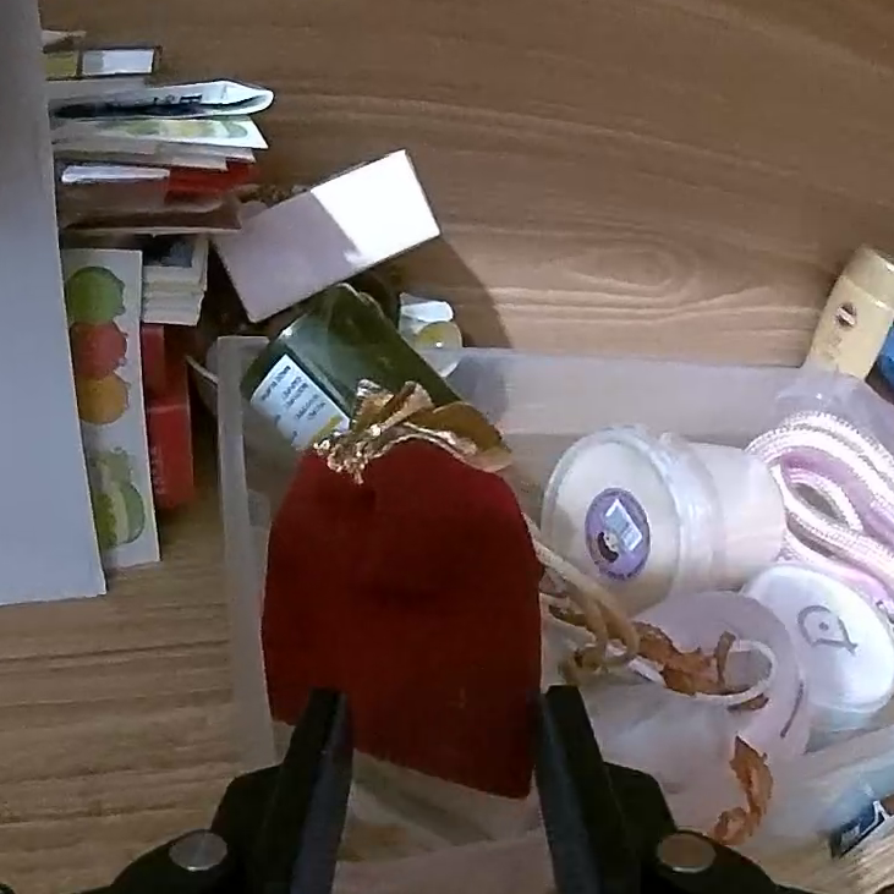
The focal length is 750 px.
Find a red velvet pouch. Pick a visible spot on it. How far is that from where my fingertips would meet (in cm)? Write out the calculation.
Where the fingertips would meet: at (447, 718), depth ≈ 13.1 cm
Red velvet pouch: at (402, 576), depth ≈ 13.7 cm
Ahead = object depth - fingertip depth = 13.7 - 13.1 = 0.6 cm
Right of the fingertips ≈ -0.8 cm
Down from the fingertips ≈ -2.5 cm
Straight-line distance = √(ahead² + right² + down²) = √(0.6² + (-0.8)² + (-2.5)²) = 2.7 cm
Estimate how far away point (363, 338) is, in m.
0.185
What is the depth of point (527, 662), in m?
0.128
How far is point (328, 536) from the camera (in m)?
0.143
